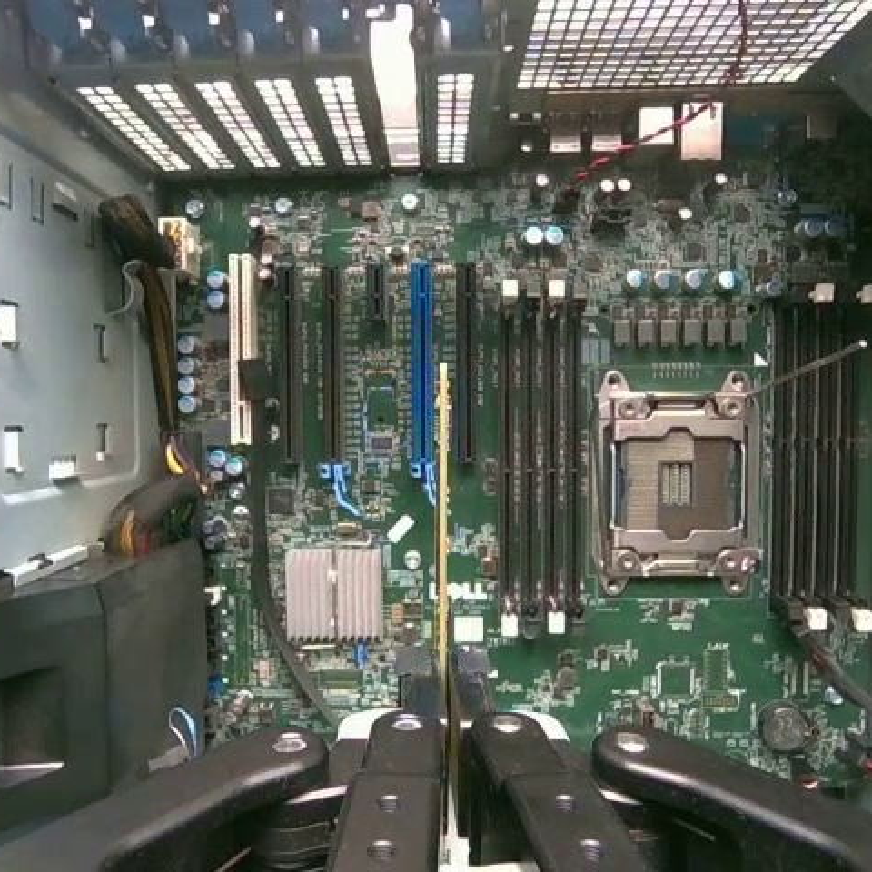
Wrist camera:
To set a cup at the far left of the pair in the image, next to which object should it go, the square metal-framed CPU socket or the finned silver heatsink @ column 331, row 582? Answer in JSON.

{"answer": "the finned silver heatsink"}

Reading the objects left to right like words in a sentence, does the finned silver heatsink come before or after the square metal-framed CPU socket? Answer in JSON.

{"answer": "before"}

